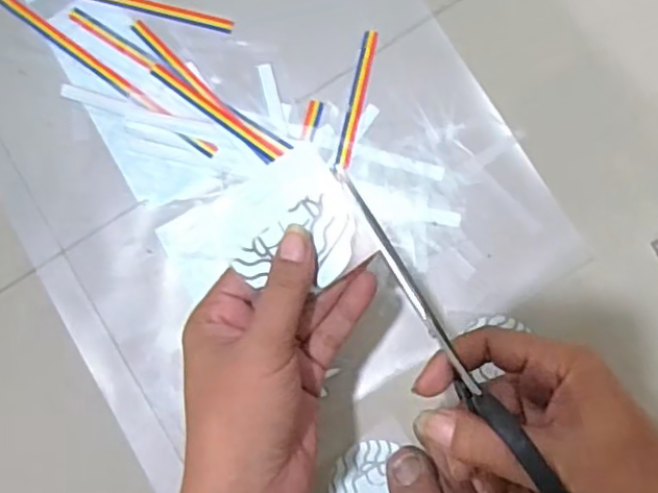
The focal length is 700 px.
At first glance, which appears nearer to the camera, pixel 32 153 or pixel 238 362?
pixel 238 362

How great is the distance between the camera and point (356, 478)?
49.5 cm

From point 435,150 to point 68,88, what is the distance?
28.5 centimetres

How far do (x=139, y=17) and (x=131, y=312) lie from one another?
0.747ft

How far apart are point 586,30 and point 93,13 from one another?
0.372 metres

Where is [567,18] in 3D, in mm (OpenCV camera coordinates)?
(173, -167, 528)

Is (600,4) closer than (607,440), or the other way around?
(607,440)

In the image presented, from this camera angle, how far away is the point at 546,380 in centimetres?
36.3

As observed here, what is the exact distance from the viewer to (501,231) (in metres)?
0.509

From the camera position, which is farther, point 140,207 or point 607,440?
point 140,207

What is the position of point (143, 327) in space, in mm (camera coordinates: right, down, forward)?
(-140, 61, 517)

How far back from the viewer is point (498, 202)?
510 millimetres

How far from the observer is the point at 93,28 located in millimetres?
538

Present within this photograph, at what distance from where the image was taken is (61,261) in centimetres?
51.6

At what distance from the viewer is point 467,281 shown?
0.506 meters

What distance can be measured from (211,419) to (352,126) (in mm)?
267

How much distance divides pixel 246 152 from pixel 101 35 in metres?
0.150

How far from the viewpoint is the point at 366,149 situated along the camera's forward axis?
51.7 cm

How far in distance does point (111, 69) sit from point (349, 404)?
312 mm

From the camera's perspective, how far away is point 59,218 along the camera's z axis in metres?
0.524

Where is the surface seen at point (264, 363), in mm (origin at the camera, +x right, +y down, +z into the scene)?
(-31, 56, 332)
